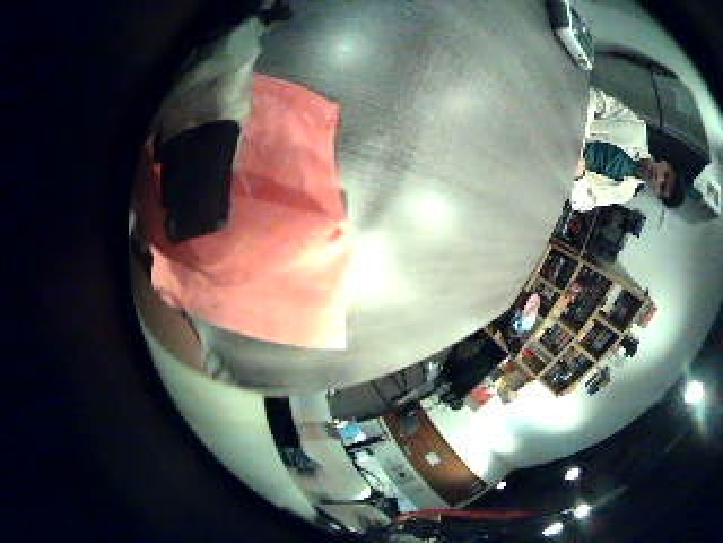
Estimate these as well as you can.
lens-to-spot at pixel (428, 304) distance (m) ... 0.230
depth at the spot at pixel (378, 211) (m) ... 0.137
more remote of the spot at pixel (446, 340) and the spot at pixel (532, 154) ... spot at pixel (446, 340)
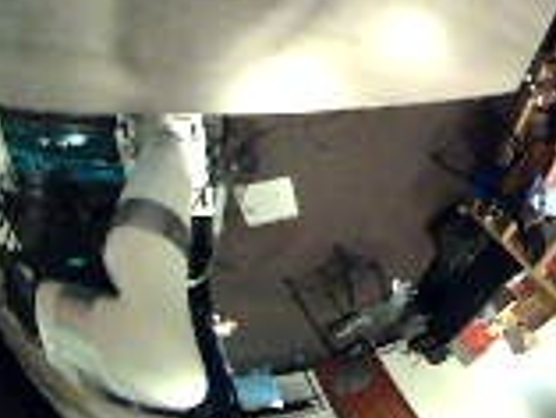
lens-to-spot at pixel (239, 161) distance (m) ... 1.277
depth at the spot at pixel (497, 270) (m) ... 1.773
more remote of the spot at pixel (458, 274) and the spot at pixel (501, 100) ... spot at pixel (458, 274)
